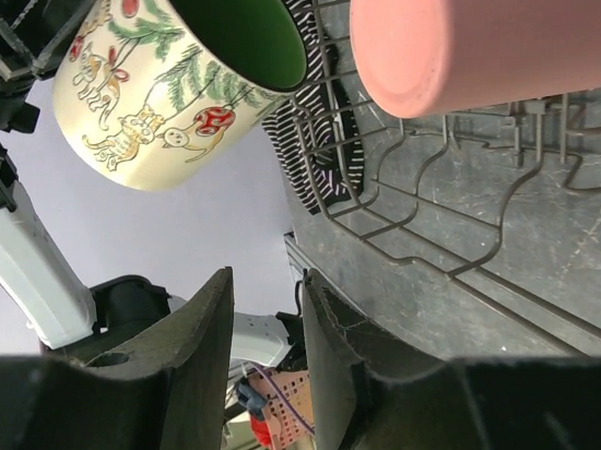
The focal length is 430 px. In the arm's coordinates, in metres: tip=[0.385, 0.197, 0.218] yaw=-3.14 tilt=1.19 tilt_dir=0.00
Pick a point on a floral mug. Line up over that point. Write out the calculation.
Floral mug: at (183, 56)
Where the gripper would land: right of the image
Gap right in the image ≈ -0.098 m
Gap up in the image ≈ 0.033 m
Image right, in the arm's axes = (cos(yaw), sin(yaw)) = (cos(-3.14), sin(-3.14)) = (-1.000, -0.002)
Image up, in the arm's axes = (-sin(yaw), cos(yaw)) = (0.002, -1.000)
Move = gap right × image right + gap up × image up = -0.098 × (-1.000, -0.002) + 0.033 × (0.002, -1.000) = (0.098, -0.033) m
Goal = tip + move = (0.385, 0.197) + (0.098, -0.033) = (0.483, 0.164) m
Length of the move = √(0.098² + (-0.033)²) = 0.103 m
Lined up already (within 0.02 m)? 0.103 ≥ 0.02, so no
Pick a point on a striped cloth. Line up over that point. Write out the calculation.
Striped cloth: at (314, 97)
Where the gripper would land: right of the image
Gap right in the image ≈ -0.313 m
Gap up in the image ≈ -0.162 m
Image right, in the arm's axes = (cos(yaw), sin(yaw)) = (cos(-3.14), sin(-3.14)) = (-1.000, -0.002)
Image up, in the arm's axes = (-sin(yaw), cos(yaw)) = (0.002, -1.000)
Move = gap right × image right + gap up × image up = -0.313 × (-1.000, -0.002) + (-0.162) × (0.002, -1.000) = (0.313, 0.163) m
Goal = tip + move = (0.385, 0.197) + (0.313, 0.163) = (0.698, 0.360) m
Length of the move = √(0.313² + 0.163²) = 0.353 m
Lined up already (within 0.02 m)? 0.353 ≥ 0.02, so no
